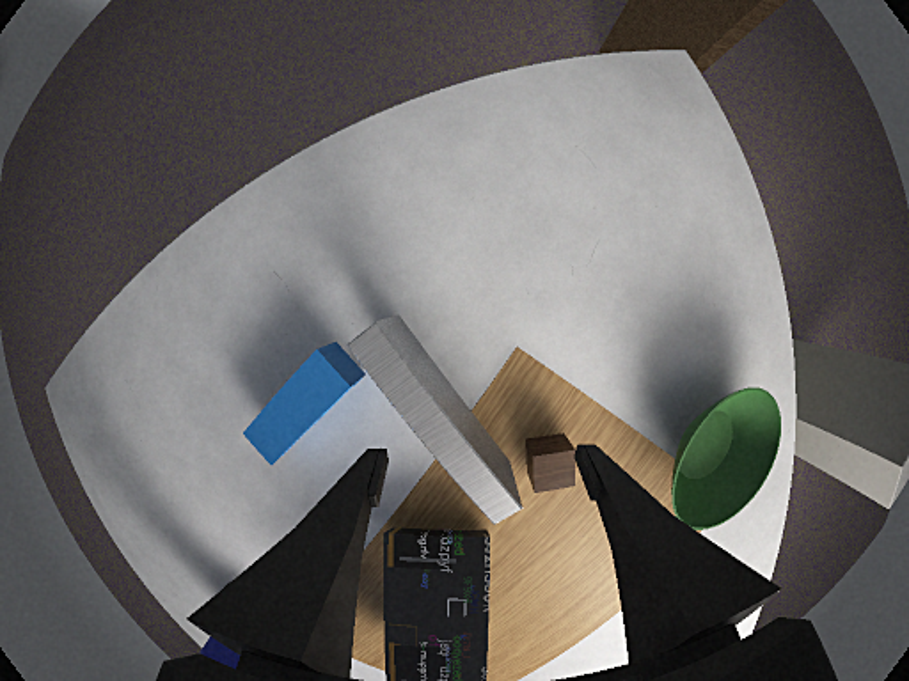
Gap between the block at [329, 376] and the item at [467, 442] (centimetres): 2.1
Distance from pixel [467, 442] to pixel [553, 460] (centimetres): 5.9
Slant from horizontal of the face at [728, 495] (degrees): 55
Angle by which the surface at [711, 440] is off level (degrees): 0
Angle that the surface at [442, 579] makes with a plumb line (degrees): 59
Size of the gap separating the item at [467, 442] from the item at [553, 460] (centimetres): 1.0
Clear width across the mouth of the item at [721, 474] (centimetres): 9.9
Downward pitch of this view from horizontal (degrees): 82
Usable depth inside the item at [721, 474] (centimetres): 3.2
